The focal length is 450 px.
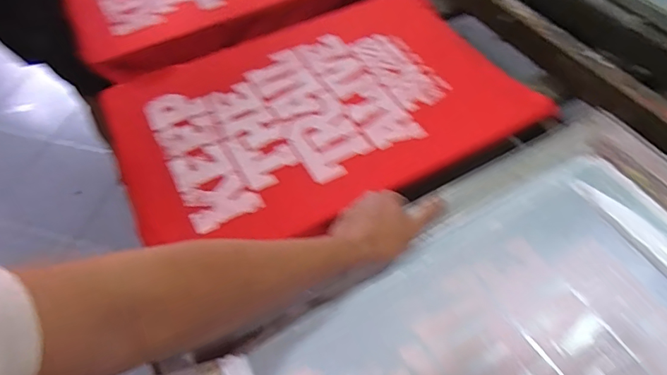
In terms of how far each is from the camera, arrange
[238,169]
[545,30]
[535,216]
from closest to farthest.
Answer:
[535,216]
[238,169]
[545,30]

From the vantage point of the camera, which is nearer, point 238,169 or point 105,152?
point 238,169

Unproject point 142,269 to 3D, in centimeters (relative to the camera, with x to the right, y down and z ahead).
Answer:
(-13.1, 5.6, 31.2)

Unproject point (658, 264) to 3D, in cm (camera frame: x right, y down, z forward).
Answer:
(38.6, 9.1, 54.3)

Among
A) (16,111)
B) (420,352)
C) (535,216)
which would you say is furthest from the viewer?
(16,111)

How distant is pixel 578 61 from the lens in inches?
28.24

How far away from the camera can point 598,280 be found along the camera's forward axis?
0.536 m

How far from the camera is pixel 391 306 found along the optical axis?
0.524 metres

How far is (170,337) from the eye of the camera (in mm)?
323

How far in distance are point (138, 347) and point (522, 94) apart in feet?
2.273

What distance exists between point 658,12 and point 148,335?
2.859 ft

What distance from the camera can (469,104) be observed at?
71.1 cm

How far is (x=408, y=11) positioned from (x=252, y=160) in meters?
0.477

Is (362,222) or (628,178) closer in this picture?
(362,222)

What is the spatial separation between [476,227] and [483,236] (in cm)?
1.4

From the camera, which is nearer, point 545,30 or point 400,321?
point 400,321

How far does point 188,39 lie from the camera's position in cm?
84.4

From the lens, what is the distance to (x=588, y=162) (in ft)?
2.026

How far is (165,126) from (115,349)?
1.499 ft

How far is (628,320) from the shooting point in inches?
20.15

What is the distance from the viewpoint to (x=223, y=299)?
34.9cm

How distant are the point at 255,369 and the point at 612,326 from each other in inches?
15.48

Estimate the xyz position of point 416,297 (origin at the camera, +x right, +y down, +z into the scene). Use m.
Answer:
(0.095, 0.127, 0.530)
